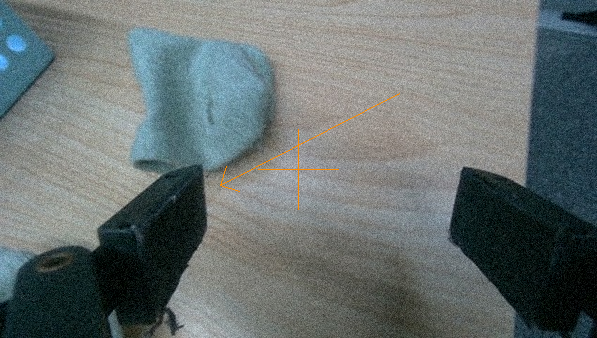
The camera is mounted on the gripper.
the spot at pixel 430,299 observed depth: 11.9 centimeters
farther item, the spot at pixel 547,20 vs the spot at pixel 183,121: the spot at pixel 547,20
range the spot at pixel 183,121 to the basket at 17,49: 12.1 centimeters
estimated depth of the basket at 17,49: 18.2 centimeters
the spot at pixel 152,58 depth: 15.8 centimeters
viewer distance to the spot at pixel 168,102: 15.7 centimeters
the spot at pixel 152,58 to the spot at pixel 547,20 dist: 133.0 centimeters
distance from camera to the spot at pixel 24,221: 15.2 centimeters
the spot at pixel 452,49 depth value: 17.7 centimeters
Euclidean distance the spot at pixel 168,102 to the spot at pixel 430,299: 15.1 centimeters
